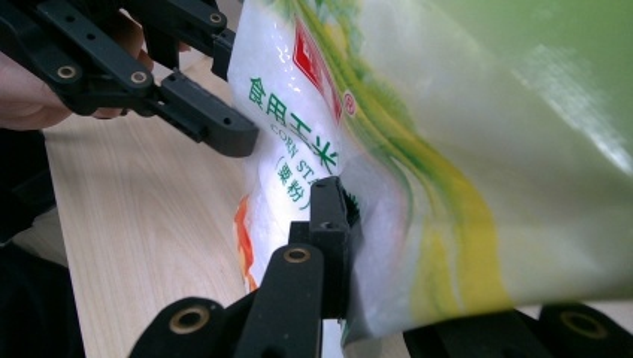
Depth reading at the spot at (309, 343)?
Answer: 4.9 centimetres
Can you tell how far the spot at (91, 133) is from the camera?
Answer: 32.0 centimetres
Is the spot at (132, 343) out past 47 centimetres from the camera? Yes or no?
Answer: no
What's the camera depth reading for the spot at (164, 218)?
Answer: 24.1 centimetres
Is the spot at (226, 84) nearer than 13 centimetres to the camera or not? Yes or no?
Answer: no
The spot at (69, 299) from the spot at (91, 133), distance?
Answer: 16.2 centimetres
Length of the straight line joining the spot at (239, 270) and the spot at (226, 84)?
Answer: 18.7 centimetres
